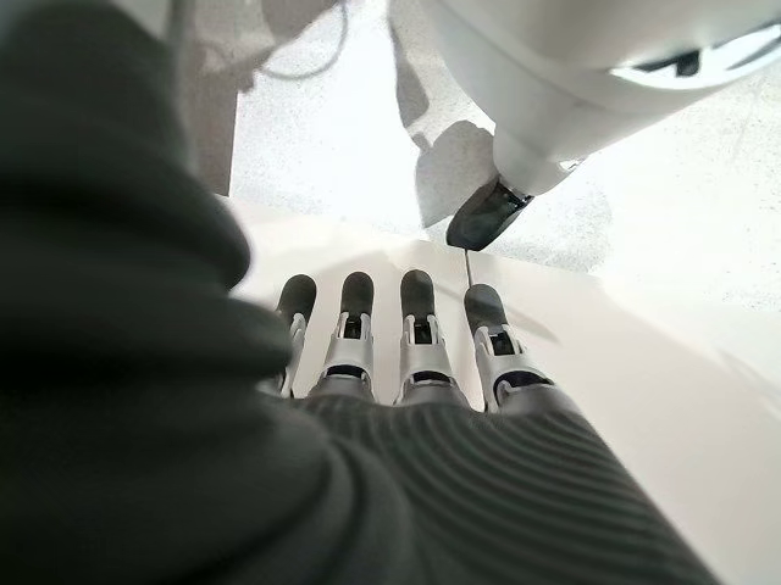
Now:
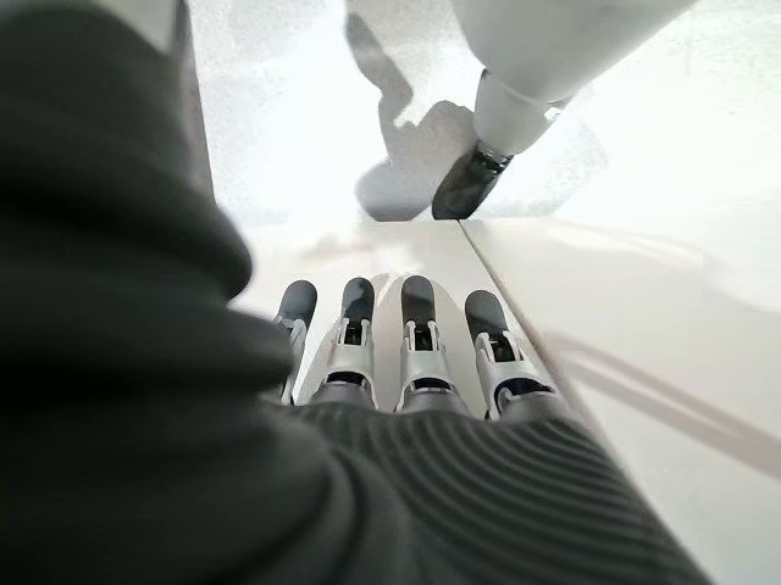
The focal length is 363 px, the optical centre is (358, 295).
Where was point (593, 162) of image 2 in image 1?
[616, 223]
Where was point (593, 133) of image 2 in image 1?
[624, 194]
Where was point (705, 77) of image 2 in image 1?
[752, 165]
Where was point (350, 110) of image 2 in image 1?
[385, 112]
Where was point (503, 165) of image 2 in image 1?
[525, 201]
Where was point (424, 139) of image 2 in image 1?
[451, 158]
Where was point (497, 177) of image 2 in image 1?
[516, 213]
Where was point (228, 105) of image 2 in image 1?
[266, 78]
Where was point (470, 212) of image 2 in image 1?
[483, 245]
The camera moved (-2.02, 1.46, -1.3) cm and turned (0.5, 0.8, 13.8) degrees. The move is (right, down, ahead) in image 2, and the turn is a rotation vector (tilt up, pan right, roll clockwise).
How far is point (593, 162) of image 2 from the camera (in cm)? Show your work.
Same point in image 1: (616, 223)
Lens distortion: small
Without the rotation = (616, 223) rotated by (-0.5, -0.8, -13.8) degrees = (584, 169)
Shift in x = 584 - 593 = -9 px, too small to triangulate
Estimated depth: about 48.1 cm
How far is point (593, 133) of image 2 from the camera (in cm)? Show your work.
Same point in image 1: (624, 194)
Lens distortion: small
Without the rotation = (624, 194) rotated by (-0.5, -0.8, -13.8) degrees = (585, 139)
Shift in x = 585 - 593 = -8 px, too small to triangulate
Estimated depth: about 47.4 cm
